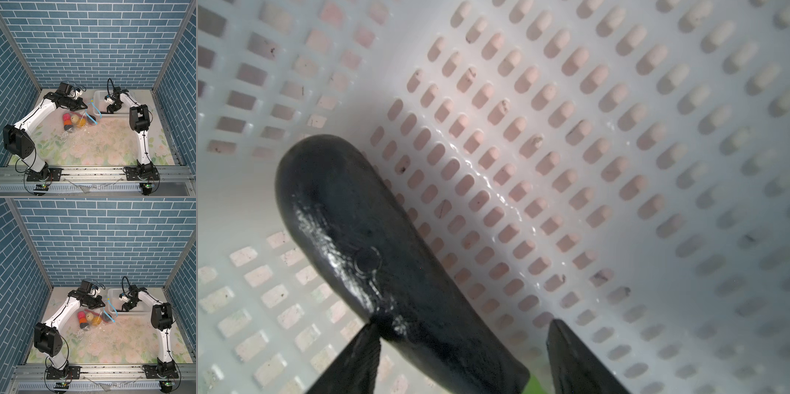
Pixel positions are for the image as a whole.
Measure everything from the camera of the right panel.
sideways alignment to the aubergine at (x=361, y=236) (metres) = 0.036 left
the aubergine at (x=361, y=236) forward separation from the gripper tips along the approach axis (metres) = 0.016
